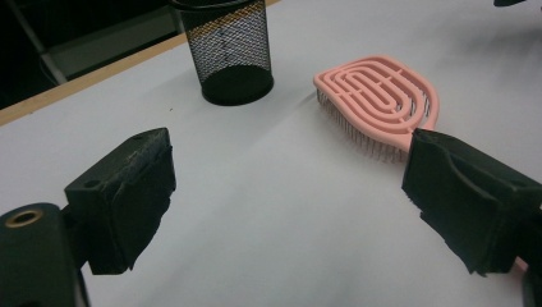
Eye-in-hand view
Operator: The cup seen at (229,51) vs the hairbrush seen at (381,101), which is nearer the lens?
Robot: The hairbrush
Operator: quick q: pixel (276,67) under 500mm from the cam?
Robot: Yes
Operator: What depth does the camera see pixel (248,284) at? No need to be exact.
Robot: 152mm
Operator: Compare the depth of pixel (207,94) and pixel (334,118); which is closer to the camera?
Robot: Pixel (334,118)
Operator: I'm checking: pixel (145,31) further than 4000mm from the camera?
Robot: No
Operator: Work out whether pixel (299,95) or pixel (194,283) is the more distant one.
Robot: Pixel (299,95)
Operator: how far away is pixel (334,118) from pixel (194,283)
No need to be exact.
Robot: 178mm
